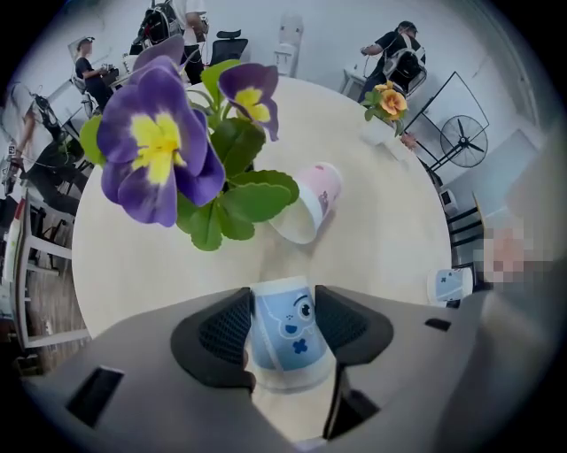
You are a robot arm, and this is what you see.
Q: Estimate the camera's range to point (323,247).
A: 166 millimetres.
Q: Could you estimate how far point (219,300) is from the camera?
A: 68 millimetres.
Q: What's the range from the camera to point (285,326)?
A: 83 millimetres.
